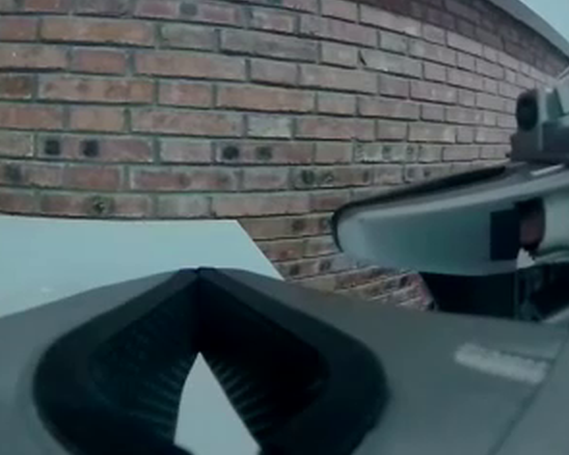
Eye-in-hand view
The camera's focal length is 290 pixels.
Next, the distance between the point at 242,137 and the point at 180,157. I need it in mm.
Answer: 134 millimetres.
Next, the distance between the point at 155,164 and the point at 292,313. I need it in mm.
Answer: 510 millimetres.
Next, the distance between the point at 330,47 and the point at 232,81. I need it in mm.
Answer: 256 millimetres.
Is the point at 292,313 located more distant from the camera compared to the point at 155,164?
Answer: No.
